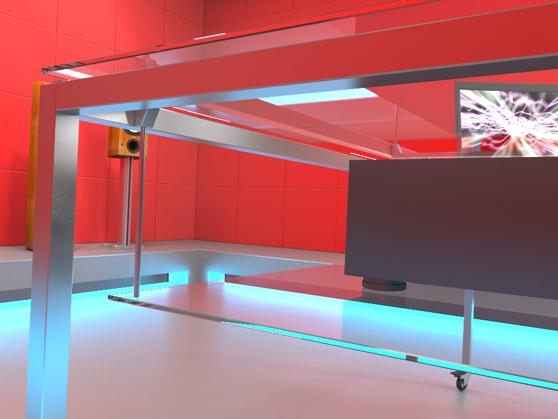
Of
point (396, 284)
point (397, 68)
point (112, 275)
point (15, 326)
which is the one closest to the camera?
point (397, 68)

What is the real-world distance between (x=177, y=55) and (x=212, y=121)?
233 mm

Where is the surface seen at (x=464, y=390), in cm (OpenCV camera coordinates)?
(61, 60, 172)

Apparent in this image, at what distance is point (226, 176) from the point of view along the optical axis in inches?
187

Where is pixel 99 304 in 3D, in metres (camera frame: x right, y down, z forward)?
(-1.00, 0.53, 2.92)

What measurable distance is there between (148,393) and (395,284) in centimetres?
118

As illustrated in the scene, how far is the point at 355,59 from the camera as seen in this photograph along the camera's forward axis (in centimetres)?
30

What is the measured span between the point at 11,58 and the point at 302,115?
3452mm

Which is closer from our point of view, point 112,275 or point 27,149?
point 112,275

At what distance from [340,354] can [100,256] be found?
1.70 m

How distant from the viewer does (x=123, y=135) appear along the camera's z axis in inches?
141

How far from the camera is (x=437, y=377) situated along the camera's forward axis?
6.09ft

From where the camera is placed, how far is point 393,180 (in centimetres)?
61

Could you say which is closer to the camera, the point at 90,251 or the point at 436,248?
the point at 436,248

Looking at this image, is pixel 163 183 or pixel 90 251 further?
pixel 163 183

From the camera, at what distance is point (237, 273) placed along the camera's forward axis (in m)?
3.64

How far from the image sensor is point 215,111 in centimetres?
62

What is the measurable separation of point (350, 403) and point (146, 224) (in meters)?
3.21

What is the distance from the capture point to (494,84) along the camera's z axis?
1.42ft

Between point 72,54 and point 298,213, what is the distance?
208cm

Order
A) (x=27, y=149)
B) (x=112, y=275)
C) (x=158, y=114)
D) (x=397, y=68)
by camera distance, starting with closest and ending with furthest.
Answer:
1. (x=397, y=68)
2. (x=158, y=114)
3. (x=112, y=275)
4. (x=27, y=149)

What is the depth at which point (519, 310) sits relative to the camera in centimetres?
54

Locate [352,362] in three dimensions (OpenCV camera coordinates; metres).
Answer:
(0.28, 0.58, 2.00)
